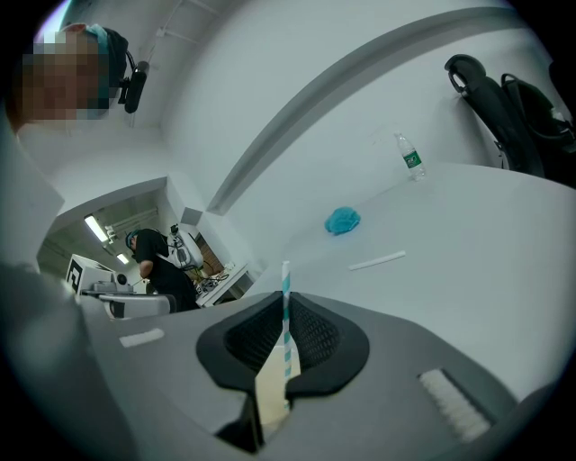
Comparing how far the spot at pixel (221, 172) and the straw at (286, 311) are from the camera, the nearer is the straw at (286, 311).
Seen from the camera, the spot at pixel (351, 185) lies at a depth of 81.7 cm.
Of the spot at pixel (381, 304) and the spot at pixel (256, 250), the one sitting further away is the spot at pixel (256, 250).
